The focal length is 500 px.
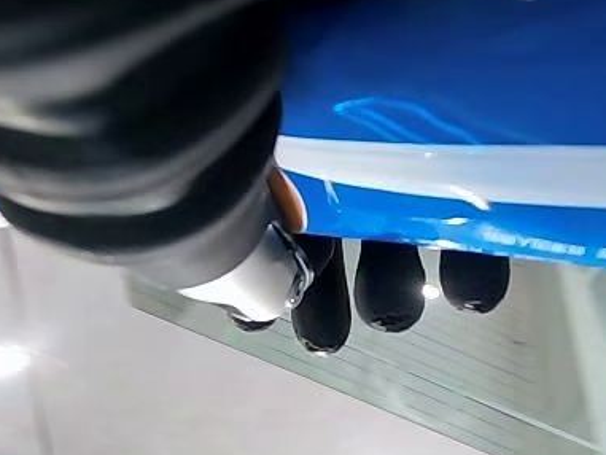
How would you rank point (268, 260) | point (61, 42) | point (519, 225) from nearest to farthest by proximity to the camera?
point (61, 42) < point (519, 225) < point (268, 260)

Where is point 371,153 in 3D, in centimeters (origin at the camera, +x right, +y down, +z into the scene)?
(1.0, -1.1, 7.6)

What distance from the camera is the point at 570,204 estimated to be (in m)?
0.065

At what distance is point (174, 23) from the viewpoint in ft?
0.176

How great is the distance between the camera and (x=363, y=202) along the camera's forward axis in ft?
0.276

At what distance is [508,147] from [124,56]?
45 mm

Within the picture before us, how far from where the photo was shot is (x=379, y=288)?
13.4cm

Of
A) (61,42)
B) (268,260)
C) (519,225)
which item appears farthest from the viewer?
(268,260)

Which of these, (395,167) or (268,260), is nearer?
(395,167)

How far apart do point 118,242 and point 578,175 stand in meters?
0.062

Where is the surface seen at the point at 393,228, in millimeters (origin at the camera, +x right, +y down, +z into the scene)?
(16, 0, 85)

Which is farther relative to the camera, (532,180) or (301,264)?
(301,264)

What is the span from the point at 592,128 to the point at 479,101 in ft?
0.046

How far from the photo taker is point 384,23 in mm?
72

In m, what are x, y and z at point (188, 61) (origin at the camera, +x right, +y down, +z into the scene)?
(-0.012, -0.017, 0.057)

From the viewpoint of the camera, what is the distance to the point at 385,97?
70 millimetres

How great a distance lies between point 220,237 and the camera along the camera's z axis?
0.074 m

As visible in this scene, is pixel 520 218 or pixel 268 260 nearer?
pixel 520 218

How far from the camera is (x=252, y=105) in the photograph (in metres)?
0.064

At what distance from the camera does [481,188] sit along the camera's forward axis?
0.070 meters

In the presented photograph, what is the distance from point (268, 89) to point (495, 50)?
29mm
